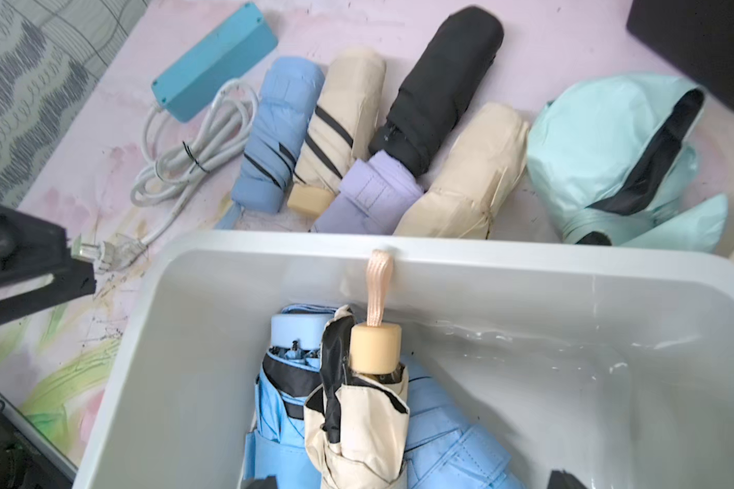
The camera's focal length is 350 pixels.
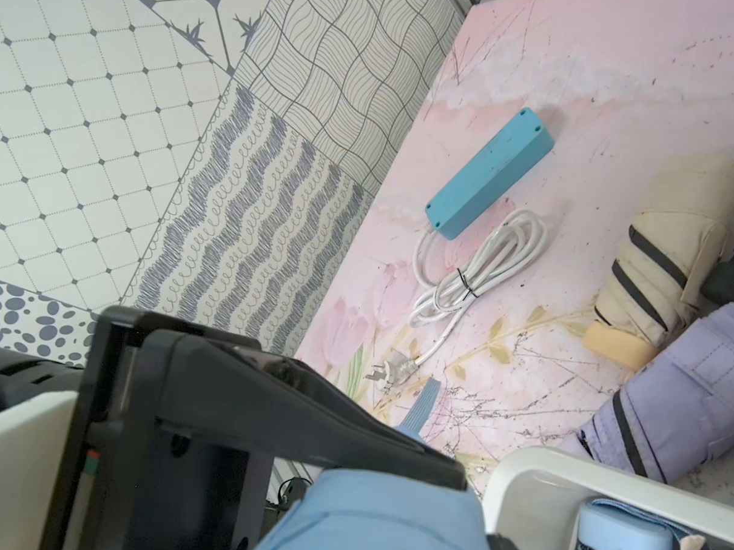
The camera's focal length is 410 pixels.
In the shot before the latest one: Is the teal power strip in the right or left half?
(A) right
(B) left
B
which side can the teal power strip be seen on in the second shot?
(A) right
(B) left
A
